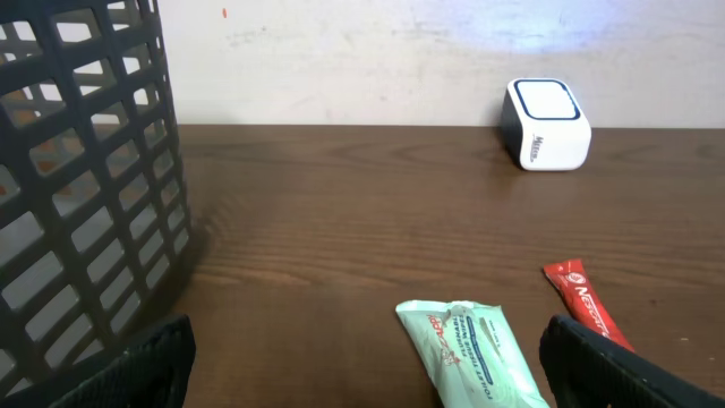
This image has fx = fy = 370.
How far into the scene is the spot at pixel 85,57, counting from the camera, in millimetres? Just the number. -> 175
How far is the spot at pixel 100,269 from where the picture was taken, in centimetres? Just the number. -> 20.2
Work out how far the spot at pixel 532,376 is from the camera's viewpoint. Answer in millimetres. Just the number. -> 253
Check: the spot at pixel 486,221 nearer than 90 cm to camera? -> yes
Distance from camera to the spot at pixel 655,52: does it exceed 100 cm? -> no
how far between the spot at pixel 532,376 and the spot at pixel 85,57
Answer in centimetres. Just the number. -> 32.4
